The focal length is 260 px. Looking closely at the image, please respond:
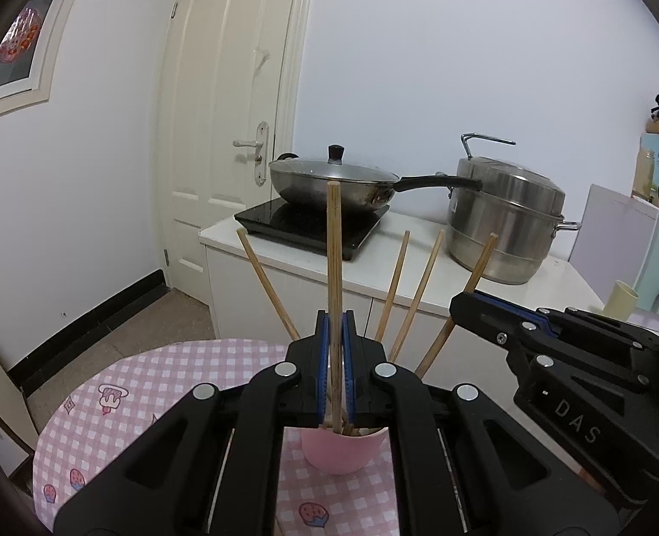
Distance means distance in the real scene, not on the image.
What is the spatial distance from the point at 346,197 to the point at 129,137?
135.7cm

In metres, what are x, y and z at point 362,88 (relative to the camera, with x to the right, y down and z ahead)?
(0.104, -0.570, 0.703)

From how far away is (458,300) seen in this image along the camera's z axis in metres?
0.125

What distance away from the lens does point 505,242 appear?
0.434m

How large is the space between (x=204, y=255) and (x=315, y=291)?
10.87 inches

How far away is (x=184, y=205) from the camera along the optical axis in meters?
1.223

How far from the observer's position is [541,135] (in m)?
0.544

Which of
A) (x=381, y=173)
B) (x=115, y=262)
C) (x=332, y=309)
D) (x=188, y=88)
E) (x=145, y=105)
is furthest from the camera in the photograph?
(x=115, y=262)

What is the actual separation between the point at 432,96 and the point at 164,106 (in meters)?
1.298

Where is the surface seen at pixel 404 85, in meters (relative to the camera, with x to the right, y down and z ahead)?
(0.228, -0.560, 0.652)

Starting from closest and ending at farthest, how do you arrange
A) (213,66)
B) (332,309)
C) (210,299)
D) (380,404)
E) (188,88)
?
(380,404) → (332,309) → (210,299) → (213,66) → (188,88)

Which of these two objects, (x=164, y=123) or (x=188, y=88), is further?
(x=164, y=123)

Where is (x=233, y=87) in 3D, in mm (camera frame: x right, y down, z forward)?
(-401, -730, 847)

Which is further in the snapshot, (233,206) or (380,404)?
(233,206)

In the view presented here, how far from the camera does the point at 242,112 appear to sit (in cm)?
88.3

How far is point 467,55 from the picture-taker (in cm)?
52.7

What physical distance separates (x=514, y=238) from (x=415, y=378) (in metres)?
0.488

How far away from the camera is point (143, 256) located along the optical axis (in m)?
1.369

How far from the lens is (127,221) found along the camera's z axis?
1.191m

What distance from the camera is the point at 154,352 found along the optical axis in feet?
1.041

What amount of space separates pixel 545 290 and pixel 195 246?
150.6 cm

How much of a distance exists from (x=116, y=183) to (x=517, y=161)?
181.2 cm

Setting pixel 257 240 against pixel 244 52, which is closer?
pixel 257 240
